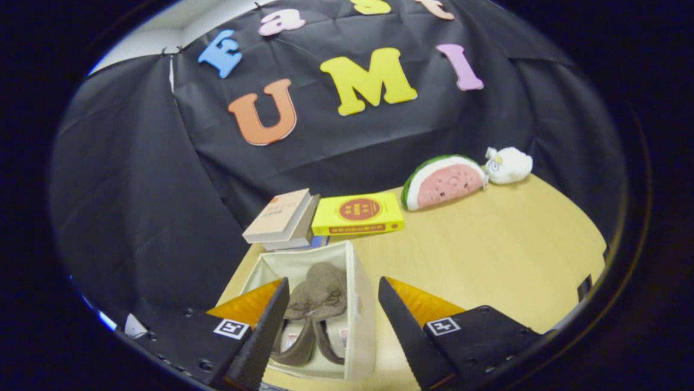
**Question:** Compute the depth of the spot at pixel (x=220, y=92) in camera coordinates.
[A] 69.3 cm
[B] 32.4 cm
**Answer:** A

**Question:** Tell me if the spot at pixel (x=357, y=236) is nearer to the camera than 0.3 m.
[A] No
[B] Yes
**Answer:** A

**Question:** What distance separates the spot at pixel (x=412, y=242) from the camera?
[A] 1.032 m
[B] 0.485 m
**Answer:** B

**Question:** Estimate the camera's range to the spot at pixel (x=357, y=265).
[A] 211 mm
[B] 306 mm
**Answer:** B

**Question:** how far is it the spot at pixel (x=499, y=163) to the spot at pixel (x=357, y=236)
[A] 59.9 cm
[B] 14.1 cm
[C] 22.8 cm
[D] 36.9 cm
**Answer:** A

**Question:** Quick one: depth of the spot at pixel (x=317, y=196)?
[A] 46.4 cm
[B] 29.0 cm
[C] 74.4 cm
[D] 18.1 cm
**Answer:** C

